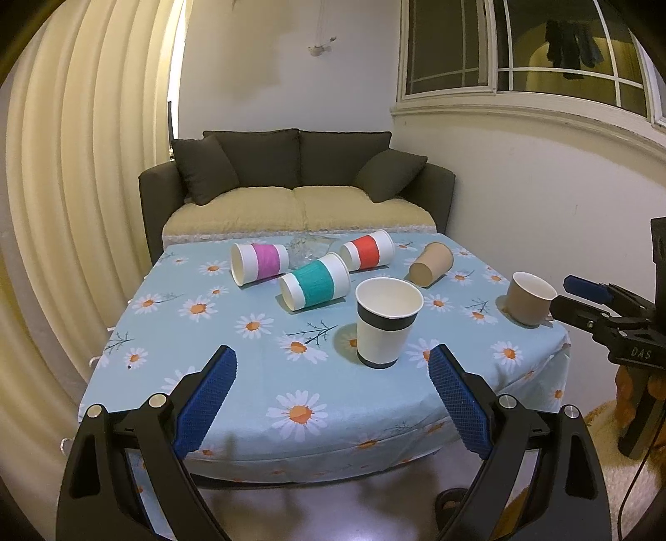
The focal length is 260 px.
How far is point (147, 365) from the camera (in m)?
0.246
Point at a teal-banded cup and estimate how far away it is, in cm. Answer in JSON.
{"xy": [324, 280], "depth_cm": 36.4}
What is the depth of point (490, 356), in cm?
30.1
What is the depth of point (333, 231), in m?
0.950
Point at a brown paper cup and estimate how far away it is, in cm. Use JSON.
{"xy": [433, 264], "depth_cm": 44.1}
